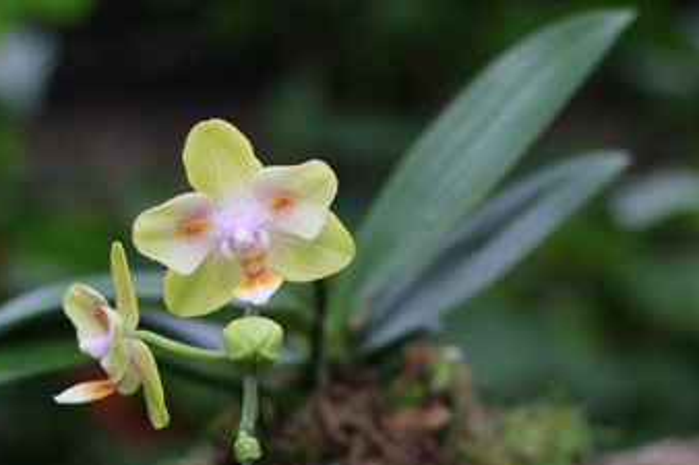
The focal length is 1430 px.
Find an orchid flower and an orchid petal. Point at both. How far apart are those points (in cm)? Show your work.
Orchid flower: pixel (240, 226), depth ≈ 35.4 cm
Orchid petal: pixel (149, 385), depth ≈ 35.1 cm
Difference across the image ≈ 4.5 cm
Depth difference = 35.4 − 35.1 = 0.3 cm
Distance = √(difference across the image² + depth difference²) = √(4.5² + 0.3²) = 4.5 cm
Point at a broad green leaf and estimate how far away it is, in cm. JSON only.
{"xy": [54, 342], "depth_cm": 44.5}
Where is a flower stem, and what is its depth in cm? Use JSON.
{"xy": [249, 418], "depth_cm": 34.7}
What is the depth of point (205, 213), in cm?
35.6
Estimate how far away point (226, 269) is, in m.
0.360
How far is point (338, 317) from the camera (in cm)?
46.8
